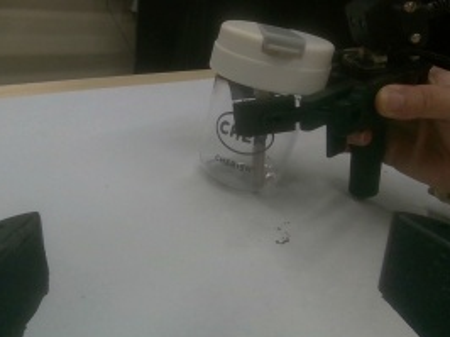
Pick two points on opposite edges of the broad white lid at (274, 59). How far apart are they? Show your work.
Real size ≈ 7.7 cm
Opposite edges: (214, 48), (330, 70)
Size in pixels = √((330 - 214)² + (70 - 48)²) = 118 px
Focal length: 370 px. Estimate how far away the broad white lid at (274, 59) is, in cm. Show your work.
Depth = focal length × real size / size in pixels = 370 × 7.7 / 118 = 24.1 cm
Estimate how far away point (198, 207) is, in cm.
27.0
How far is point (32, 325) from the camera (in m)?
0.17
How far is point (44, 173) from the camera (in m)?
0.28
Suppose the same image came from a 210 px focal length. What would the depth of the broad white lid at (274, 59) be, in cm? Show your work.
Depth = focal length × real size / size in pixels = 210 × 7.7 / 118 = 13.7 cm
